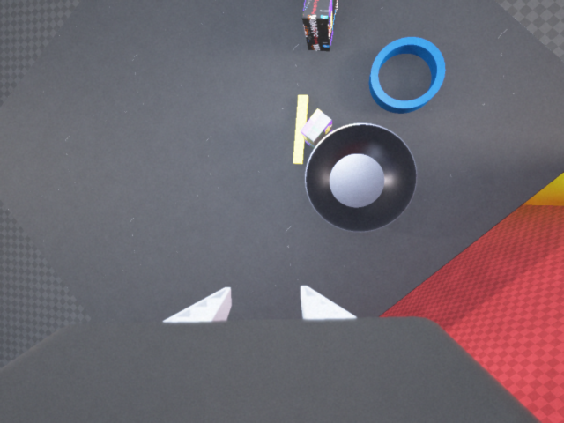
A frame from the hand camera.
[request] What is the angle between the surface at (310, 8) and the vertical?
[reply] 90 deg.
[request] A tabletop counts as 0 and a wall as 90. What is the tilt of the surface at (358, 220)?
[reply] 52 deg.
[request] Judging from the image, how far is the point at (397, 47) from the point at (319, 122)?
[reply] 15.8cm.
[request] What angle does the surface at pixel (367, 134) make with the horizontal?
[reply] 60 deg.
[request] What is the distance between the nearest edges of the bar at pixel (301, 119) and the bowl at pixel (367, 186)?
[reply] 3.1cm.
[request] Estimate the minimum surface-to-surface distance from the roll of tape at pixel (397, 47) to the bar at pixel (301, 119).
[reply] 9.1cm.
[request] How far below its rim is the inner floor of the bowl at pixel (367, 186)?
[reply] 4.8cm.
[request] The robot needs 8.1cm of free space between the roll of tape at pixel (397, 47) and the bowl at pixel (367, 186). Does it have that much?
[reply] Nope.
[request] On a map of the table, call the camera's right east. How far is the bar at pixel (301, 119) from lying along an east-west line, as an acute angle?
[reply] 86 deg.
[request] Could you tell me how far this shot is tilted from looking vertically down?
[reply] 11 deg.
